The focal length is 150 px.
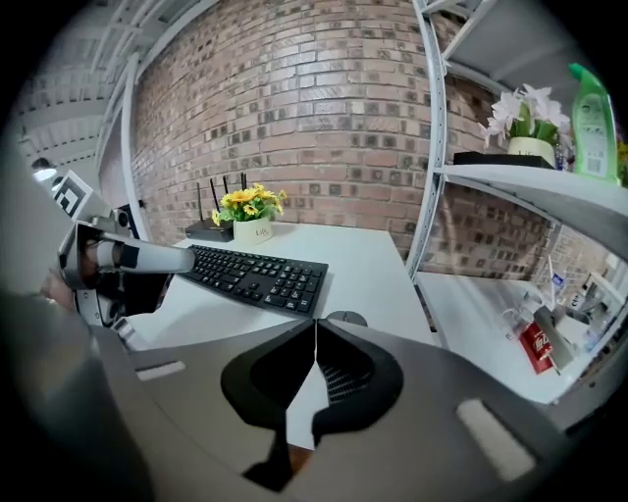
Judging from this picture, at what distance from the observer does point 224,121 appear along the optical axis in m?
0.502

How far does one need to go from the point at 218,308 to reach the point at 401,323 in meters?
0.308

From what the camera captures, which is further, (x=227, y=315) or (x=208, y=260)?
(x=208, y=260)

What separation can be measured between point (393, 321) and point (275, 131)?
2.301 feet

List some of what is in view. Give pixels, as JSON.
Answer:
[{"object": "small dark grey mouse", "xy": [345, 319]}]

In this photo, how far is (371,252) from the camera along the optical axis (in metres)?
0.404

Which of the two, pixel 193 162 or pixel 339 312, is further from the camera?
pixel 193 162

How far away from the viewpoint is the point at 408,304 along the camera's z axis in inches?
9.12

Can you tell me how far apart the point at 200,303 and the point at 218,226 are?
13.10 inches

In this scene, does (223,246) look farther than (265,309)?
Yes

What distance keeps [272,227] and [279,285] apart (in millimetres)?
390

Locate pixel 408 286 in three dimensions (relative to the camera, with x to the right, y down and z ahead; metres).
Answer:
(0.192, 0.082, 0.273)

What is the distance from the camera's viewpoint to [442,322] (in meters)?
0.317

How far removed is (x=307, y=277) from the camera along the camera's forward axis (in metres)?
0.257

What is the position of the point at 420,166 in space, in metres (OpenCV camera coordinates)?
(0.366, -0.284, 0.417)

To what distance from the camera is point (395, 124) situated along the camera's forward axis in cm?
37.9

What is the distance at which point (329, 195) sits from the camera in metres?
0.553

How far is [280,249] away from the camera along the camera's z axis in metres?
0.423
